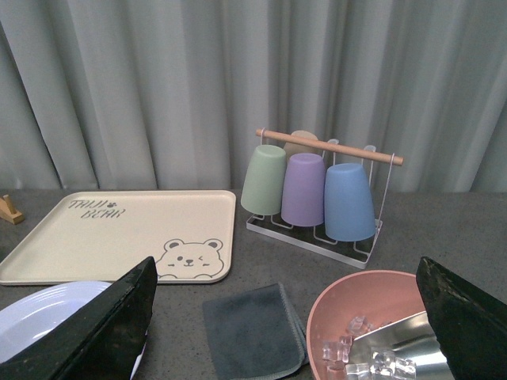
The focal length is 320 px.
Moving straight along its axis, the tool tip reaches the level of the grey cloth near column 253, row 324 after 20 centimetres.
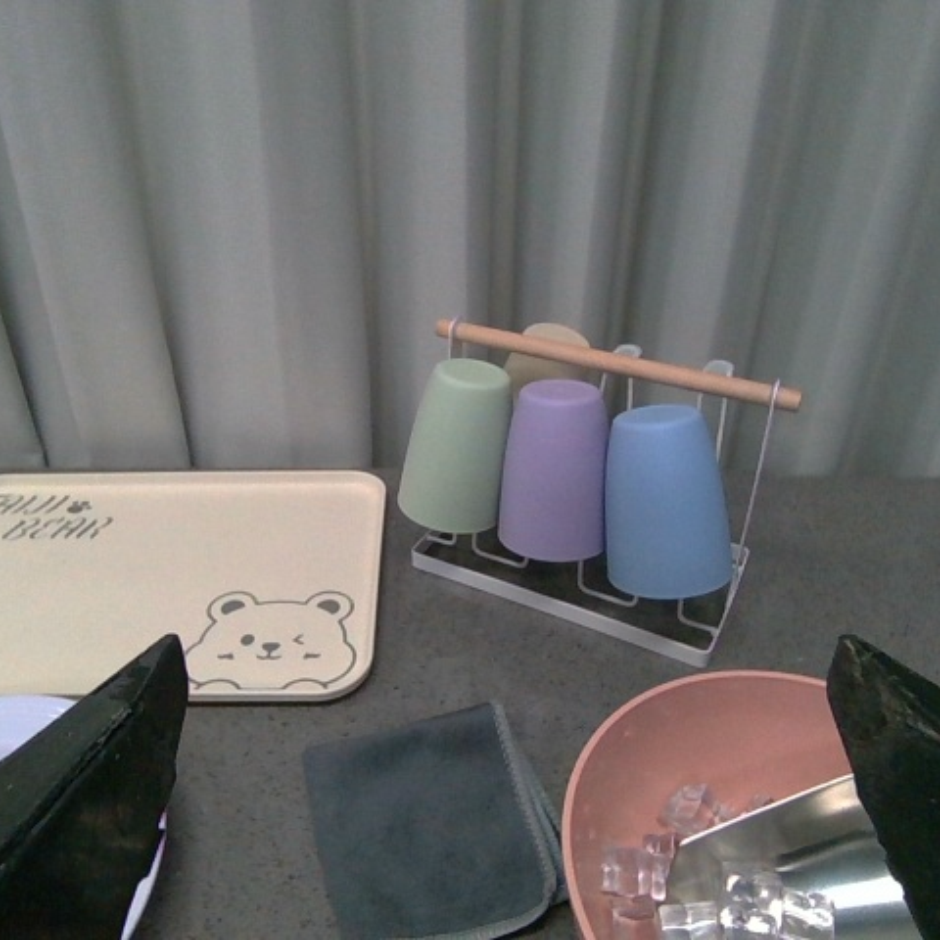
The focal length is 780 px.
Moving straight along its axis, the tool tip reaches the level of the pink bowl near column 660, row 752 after 19 centimetres.
